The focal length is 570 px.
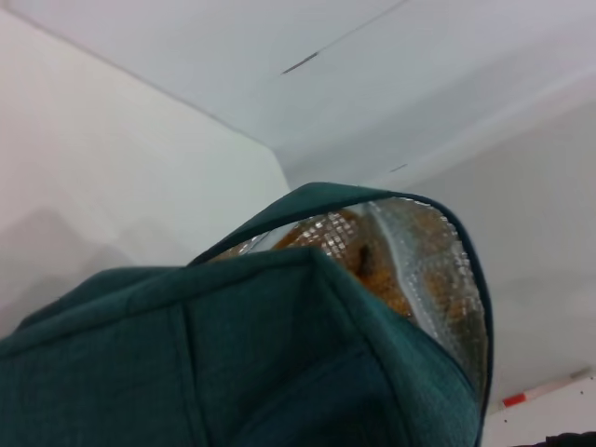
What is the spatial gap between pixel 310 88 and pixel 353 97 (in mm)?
99

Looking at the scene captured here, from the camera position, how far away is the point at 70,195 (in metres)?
0.378

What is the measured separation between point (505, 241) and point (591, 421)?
0.487 metres

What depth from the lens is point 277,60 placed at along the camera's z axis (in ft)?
1.986

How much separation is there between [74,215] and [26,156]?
0.151 ft

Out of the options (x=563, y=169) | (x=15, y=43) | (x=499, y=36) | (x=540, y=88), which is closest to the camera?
(x=15, y=43)

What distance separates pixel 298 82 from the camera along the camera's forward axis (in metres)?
0.677

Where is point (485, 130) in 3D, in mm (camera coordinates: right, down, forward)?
(403, -199, 1193)

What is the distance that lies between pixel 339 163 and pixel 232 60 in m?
0.501

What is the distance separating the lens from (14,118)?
360 millimetres

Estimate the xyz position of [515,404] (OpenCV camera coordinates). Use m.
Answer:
(0.551, 0.443, 1.418)

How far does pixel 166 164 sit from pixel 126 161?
6.7 cm

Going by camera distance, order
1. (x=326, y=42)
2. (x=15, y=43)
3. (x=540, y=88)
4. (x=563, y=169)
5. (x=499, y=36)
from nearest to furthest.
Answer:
(x=15, y=43)
(x=326, y=42)
(x=499, y=36)
(x=540, y=88)
(x=563, y=169)

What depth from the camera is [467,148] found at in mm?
1281

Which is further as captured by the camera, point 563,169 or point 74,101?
point 563,169

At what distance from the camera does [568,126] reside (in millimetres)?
1291

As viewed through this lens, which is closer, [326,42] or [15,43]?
[15,43]

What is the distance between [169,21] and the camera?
47.7 centimetres

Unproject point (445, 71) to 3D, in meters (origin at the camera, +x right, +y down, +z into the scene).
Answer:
(0.216, -0.219, 0.805)

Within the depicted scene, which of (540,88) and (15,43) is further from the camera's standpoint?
(540,88)

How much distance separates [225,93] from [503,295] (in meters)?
0.978

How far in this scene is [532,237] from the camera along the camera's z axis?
133.4cm

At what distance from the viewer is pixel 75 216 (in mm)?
374
